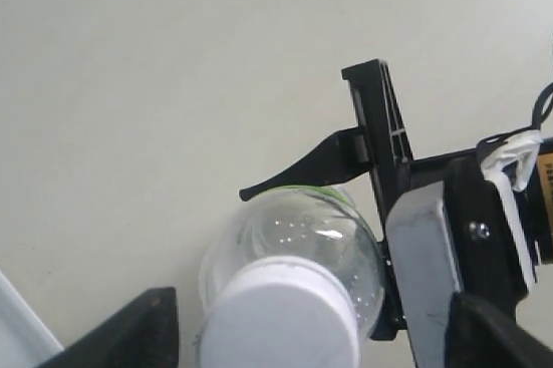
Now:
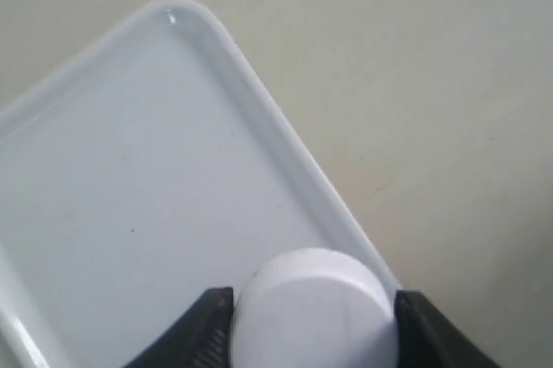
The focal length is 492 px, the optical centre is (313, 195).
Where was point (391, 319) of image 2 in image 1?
moved
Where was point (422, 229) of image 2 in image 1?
[73, 290]
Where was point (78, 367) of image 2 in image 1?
out of view
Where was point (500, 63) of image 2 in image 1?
[125, 160]
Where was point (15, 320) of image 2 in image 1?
out of view
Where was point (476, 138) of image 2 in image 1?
[111, 216]
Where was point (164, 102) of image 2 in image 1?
out of view
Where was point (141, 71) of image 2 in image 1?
out of view
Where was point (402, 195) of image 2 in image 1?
[56, 265]
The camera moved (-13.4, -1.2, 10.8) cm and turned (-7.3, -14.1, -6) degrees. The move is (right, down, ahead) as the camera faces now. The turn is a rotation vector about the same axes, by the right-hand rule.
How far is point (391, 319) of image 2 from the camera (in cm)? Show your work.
Same point in image 1: it moved, so can't triangulate
Depth by eye: about 11.0 cm
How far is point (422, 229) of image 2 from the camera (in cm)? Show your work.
Same point in image 1: (73, 290)
Lens distortion: small
Corrected for the turn = (73, 290) rotated by (7.3, 14.1, 6) degrees = (207, 204)
Disparity in x = 207 - 422 = -215 px
Pixels from centre = 207 - 313 = -106 px
Depth = (focal length * move right - pixels from centre * move ahead) / disparity = (492 * (-13.4) - (-106) * 10.8) / (-215) = (-6592.8 - (-1144.8)) / (-215) = -5448 / (-215) = 25.3 cm
